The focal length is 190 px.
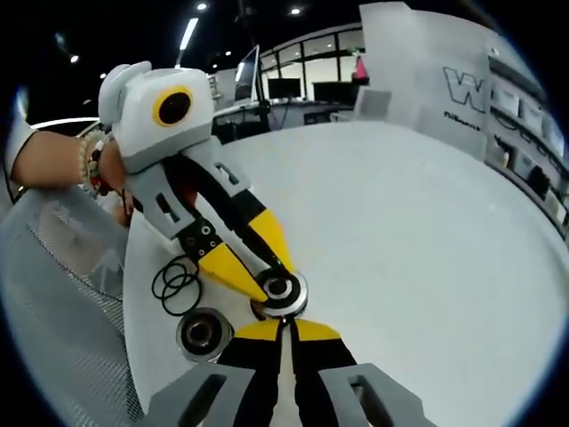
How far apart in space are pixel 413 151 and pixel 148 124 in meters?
0.599

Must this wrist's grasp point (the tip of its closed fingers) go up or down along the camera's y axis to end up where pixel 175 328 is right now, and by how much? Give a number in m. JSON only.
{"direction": "down", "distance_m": 0.020}

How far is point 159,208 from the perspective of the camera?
0.327 feet

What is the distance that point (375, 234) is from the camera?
186mm

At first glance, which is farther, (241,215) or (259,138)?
(259,138)

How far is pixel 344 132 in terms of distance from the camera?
563 millimetres

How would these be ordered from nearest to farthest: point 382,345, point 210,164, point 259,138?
point 382,345 → point 210,164 → point 259,138

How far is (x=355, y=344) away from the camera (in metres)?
0.105

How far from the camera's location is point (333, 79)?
2.694 metres

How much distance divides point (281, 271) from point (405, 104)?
8.052 feet

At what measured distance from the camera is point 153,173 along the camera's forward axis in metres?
0.102

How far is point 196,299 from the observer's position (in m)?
0.140

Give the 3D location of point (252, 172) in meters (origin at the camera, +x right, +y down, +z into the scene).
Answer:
(-0.062, -0.101, 0.331)

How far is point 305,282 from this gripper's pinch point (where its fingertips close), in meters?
0.025

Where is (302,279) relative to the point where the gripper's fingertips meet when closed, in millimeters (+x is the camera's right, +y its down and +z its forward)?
(7, -25, 3)

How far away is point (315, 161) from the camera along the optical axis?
0.350 m

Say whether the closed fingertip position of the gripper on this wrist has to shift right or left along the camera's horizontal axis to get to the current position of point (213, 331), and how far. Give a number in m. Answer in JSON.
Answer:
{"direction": "left", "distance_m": 0.051}

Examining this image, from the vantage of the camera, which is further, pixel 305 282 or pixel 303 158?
pixel 303 158

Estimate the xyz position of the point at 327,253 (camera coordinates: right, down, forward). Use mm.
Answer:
(38, 25, 171)

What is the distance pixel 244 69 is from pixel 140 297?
882mm

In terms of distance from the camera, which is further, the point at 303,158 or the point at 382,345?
the point at 303,158

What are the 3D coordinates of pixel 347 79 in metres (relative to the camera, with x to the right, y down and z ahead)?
(1.092, -2.674, 2.491)

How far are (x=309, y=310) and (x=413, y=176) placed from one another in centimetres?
32.4

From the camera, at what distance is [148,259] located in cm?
17.7

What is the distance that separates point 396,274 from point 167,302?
20.9 centimetres

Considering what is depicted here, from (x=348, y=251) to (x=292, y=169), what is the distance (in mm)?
204

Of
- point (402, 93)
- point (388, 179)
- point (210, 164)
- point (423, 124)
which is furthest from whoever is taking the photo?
point (402, 93)
